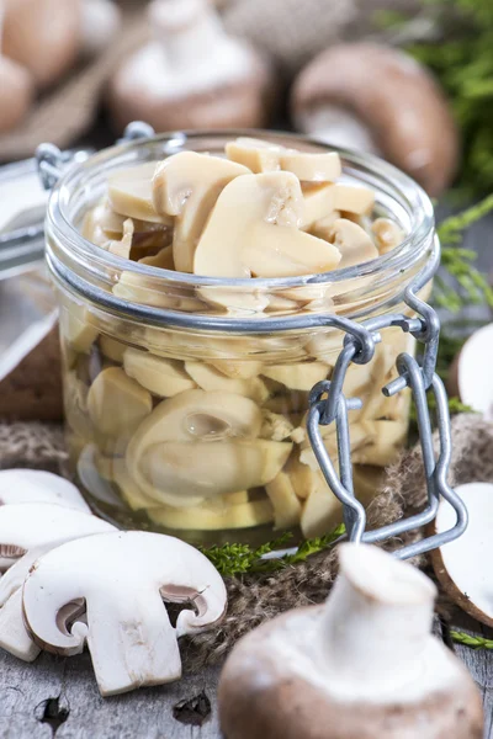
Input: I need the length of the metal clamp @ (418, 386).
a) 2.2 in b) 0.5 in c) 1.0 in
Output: a
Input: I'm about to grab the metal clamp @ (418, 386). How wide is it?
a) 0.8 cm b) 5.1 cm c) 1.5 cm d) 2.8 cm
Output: d
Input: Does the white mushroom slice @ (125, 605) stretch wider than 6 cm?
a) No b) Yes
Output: a
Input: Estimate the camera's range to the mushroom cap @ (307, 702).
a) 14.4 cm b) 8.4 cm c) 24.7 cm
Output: c
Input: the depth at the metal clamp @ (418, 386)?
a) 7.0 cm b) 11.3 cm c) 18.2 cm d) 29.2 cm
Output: d
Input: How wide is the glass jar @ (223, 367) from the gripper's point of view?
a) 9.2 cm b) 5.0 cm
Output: a
